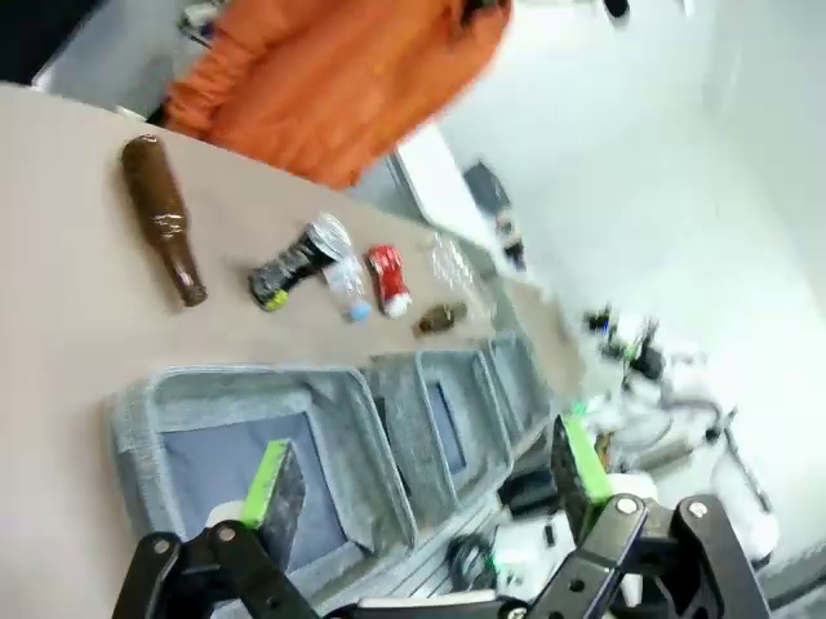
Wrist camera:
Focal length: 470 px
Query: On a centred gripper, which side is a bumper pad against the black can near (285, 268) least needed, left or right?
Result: right
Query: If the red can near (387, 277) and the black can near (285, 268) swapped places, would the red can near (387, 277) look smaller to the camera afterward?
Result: no
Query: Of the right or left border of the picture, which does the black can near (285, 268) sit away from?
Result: right
